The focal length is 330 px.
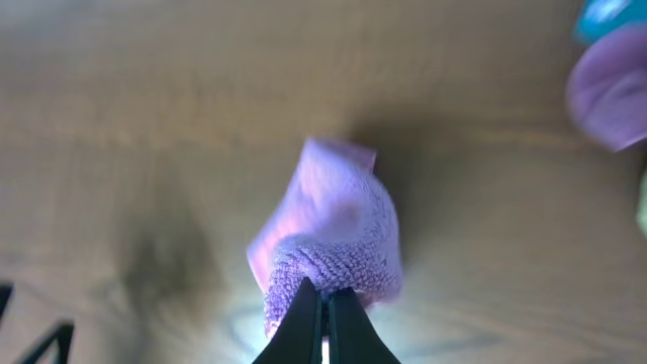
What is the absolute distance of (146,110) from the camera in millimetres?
484

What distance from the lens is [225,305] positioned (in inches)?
15.40

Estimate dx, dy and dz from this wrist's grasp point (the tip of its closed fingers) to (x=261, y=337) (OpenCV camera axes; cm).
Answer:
(-6.7, 14.3, 27.6)

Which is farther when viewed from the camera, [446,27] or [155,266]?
[155,266]

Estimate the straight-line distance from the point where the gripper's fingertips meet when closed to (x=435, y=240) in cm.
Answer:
26.5

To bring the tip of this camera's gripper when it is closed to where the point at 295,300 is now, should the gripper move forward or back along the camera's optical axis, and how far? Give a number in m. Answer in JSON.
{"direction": "back", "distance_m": 0.019}

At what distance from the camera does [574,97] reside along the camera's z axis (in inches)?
11.81

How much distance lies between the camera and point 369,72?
38.4 centimetres

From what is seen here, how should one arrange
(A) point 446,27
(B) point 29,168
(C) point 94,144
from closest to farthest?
(A) point 446,27
(C) point 94,144
(B) point 29,168

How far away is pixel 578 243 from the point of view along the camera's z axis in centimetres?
29.3

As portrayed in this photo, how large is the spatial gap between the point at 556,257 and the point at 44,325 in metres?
0.660

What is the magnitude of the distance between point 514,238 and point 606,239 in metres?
0.073

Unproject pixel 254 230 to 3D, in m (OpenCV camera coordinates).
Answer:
(-0.080, 0.060, 0.396)

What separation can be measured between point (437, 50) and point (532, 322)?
0.948 ft

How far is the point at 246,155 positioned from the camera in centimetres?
41.7

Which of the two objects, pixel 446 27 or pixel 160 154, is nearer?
pixel 446 27

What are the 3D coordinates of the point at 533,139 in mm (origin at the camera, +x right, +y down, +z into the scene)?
(208, -41, 319)

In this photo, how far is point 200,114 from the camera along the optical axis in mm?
451

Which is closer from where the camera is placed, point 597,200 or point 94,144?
point 597,200

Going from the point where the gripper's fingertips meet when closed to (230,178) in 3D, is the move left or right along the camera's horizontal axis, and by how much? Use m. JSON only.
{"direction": "left", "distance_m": 0.114}

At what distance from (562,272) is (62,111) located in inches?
28.55

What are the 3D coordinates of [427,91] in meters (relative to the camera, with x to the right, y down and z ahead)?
(0.117, -0.098, 0.359)

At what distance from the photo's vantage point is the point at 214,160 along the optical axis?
431mm

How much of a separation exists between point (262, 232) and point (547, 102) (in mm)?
332

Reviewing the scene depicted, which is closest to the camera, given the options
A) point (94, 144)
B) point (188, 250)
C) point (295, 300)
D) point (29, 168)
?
point (295, 300)

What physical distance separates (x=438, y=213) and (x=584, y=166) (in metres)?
0.138

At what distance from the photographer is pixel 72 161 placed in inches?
20.30
